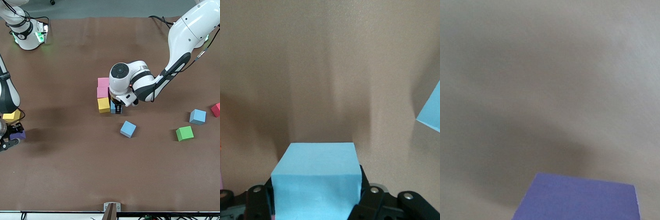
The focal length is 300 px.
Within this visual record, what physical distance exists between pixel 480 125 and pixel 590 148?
0.088m

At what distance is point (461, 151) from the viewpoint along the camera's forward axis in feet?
0.834

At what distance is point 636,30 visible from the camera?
217 mm

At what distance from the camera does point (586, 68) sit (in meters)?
0.228

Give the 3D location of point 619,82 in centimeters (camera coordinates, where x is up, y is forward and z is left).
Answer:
(2.1, 22.5, -5.2)

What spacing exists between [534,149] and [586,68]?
7.5 cm

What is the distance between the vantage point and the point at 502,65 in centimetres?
23.7

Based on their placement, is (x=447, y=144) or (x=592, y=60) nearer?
(x=592, y=60)

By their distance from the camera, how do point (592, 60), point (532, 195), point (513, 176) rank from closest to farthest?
point (532, 195) → point (592, 60) → point (513, 176)

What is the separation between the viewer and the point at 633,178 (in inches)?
9.29

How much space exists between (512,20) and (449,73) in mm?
63

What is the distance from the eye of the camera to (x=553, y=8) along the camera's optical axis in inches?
8.84

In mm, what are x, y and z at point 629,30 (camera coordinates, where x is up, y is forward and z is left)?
(58, 218, -57)

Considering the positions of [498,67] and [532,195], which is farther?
[498,67]

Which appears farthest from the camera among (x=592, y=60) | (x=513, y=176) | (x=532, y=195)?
(x=513, y=176)

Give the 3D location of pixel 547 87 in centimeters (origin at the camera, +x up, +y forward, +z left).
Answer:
(1.7, 23.5, 0.1)

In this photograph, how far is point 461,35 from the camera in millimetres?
238

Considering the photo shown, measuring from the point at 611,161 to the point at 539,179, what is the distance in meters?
0.092

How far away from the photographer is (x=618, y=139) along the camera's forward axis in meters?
0.233

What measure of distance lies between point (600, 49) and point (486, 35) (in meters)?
0.084

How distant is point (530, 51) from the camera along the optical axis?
23.2 cm

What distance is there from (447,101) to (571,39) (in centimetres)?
10.7

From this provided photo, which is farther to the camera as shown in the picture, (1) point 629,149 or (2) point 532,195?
(1) point 629,149
